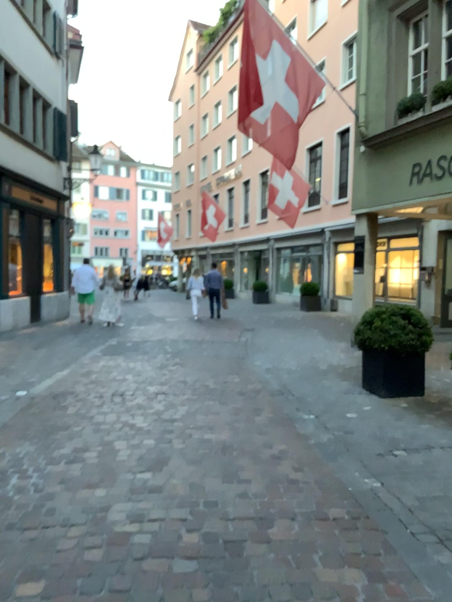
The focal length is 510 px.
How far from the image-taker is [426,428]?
171 inches

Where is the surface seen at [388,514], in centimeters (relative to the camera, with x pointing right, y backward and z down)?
(91, -283, 123)

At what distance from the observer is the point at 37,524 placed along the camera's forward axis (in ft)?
8.38

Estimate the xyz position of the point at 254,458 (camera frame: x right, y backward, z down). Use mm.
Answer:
(204, -3541, 1150)

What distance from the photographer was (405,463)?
141 inches

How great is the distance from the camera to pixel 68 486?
9.84 ft

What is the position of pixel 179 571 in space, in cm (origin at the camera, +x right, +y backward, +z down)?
(-20, -219, 120)

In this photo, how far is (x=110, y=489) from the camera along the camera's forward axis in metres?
2.97

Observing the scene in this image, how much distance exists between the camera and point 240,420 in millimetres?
4410

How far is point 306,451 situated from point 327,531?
3.82ft

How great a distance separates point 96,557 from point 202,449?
1470 millimetres

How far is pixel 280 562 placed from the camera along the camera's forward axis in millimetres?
2289

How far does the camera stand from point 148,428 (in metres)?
4.12

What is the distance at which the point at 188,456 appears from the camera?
11.6 feet
